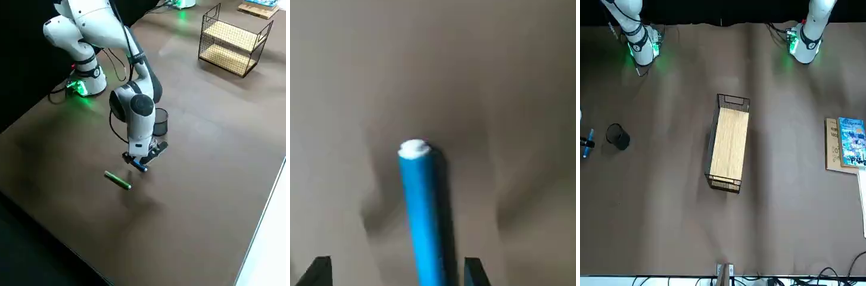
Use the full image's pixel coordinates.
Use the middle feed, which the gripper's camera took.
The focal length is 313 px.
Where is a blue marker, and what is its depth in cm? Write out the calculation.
Location: (424, 229)
Endpoints: (413, 246), (440, 243)
Apparent size = √((440 - 413)² + (246 - 243)²) = 27 px
Real size ≈ 1.4 cm
Distance = focal length × real size / apparent size = 313 × 1.4 / 27 = 16.2 cm
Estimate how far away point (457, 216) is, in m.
0.170
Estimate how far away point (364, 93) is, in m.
0.149
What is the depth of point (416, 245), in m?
0.166
